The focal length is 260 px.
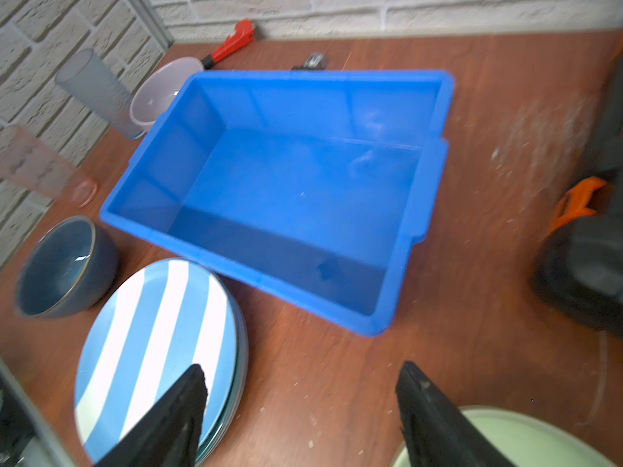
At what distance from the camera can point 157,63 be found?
729 millimetres

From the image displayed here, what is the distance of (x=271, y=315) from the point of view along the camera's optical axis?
0.31m

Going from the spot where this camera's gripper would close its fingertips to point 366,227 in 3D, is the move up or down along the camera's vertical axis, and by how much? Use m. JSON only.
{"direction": "up", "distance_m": 0.056}

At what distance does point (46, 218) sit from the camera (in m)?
0.53

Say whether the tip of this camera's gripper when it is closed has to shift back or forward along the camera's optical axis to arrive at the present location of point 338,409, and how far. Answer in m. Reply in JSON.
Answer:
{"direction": "forward", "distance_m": 0.163}

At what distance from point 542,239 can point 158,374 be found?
43.7 centimetres

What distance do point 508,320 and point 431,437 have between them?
227 millimetres

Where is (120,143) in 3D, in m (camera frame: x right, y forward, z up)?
(-0.424, 0.559, 0.187)

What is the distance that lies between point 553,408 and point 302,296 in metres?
0.22

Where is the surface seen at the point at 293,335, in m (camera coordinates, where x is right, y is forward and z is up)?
(-0.021, 0.296, -0.107)

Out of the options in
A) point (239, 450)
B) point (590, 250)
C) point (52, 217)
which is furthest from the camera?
point (52, 217)

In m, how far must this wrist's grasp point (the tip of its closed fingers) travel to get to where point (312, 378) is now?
0.20

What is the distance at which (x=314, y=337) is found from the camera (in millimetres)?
290

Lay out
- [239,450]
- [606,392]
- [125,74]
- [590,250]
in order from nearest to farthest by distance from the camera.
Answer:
[590,250] → [606,392] → [239,450] → [125,74]

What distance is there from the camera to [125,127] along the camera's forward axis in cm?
51.9

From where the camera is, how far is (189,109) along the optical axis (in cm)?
38.5

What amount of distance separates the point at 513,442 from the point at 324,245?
22.2 centimetres

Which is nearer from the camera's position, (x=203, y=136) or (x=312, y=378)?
(x=312, y=378)

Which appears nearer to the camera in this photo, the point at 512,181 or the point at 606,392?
the point at 606,392

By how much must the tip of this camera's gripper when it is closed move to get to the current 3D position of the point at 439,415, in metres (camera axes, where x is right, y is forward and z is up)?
(0.039, -0.024, 0.004)

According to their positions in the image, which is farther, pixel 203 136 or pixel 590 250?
pixel 203 136

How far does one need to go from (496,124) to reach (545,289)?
0.674 feet

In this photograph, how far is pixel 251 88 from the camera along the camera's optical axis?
1.167 feet

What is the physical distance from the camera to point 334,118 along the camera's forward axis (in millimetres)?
342

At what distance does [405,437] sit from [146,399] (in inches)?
12.64

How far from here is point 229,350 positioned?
0.27 meters

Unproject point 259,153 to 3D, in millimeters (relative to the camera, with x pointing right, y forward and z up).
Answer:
(-84, 410, 120)
